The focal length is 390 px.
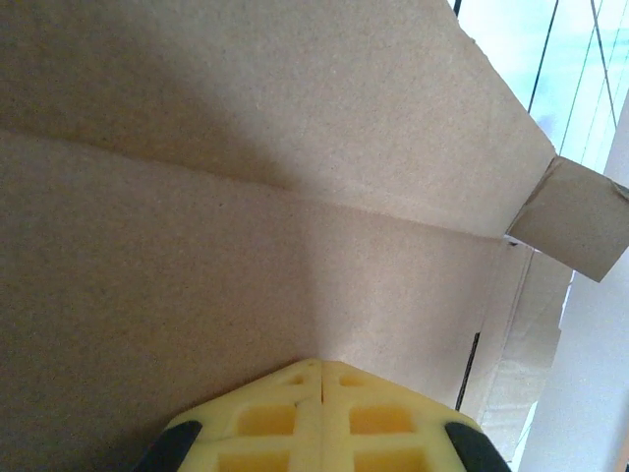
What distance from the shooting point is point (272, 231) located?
0.08 metres

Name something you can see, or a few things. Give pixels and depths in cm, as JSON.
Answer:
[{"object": "cardboard", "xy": [246, 245], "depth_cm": 7.3}]

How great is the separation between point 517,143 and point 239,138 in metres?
0.14

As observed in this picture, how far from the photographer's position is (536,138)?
0.580 ft

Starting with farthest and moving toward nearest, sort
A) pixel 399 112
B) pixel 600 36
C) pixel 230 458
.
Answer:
pixel 600 36, pixel 399 112, pixel 230 458

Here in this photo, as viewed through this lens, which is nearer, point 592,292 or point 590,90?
point 590,90

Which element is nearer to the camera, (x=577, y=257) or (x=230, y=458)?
(x=230, y=458)

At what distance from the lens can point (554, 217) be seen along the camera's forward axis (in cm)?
19.1

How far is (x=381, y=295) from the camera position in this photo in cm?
11.7

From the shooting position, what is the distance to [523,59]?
0.547ft

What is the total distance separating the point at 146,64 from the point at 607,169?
2.032ft

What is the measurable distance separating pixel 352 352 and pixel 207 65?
0.277 feet

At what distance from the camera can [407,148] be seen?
107 mm

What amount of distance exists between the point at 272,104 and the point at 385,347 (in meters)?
0.09

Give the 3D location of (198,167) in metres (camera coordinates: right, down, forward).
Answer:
(-0.018, -0.011, 0.062)

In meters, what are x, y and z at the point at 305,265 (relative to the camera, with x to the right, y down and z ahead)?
(-0.002, 0.006, 0.087)

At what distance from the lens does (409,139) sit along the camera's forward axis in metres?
0.11

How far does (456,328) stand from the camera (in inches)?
7.05
